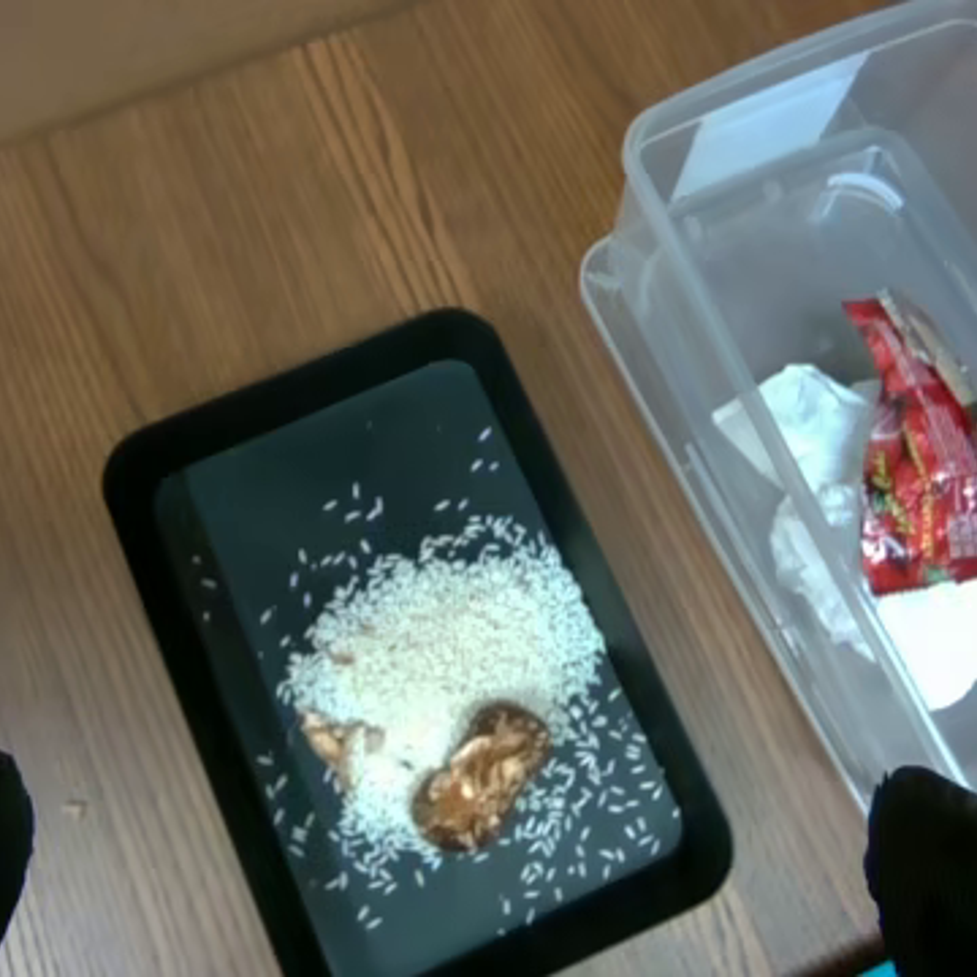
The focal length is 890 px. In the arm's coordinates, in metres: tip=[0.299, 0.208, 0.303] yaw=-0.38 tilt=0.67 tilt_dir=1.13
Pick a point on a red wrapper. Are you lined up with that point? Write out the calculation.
Red wrapper: at (948, 519)
Going straight down, the gripper lands at: (419, 714)
Error right in the image ≈ 0.215 m
Error up in the image ≈ 0.081 m
Image right, in the arm's axes = (cos(yaw), sin(yaw)) = (cos(-0.38), sin(-0.38)) = (0.929, -0.371)
Image up, in the arm's axes = (-sin(yaw), cos(yaw)) = (0.371, 0.929)
Move = error right * image right + error up * image up = 0.215 * (0.929, -0.371) + 0.081 * (0.371, 0.929) = (0.230, -0.005) m
New position = tip + move = (0.299, 0.208) + (0.230, -0.005) = (0.529, 0.203) m
Length of the move = sqrt(0.230^2 + (-0.005)^2) = 0.230 m
Lined up (within 0.02 m)? 0.230 >= 0.02, so no
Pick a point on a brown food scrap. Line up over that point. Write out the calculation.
Brown food scrap: at (465, 799)
Going straight down, the gripper lands at: (419, 714)
Error right in the image ≈ 0.020 m
Error up in the image ≈ -0.035 m
Image right, in the arm's axes = (cos(yaw), sin(yaw)) = (cos(-0.38), sin(-0.38)) = (0.929, -0.371)
Image up, in the arm's axes = (-sin(yaw), cos(yaw)) = (0.371, 0.929)
Move = error right * image right + error up * image up = 0.020 * (0.929, -0.371) + (-0.035) * (0.371, 0.929) = (0.006, -0.040) m
New position = tip + move = (0.299, 0.208) + (0.006, -0.040) = (0.305, 0.168) m
Length of the move = sqrt(0.006^2 + (-0.040)^2) = 0.040 m
Lined up already (within 0.02 m)? 0.040 >= 0.02, so no
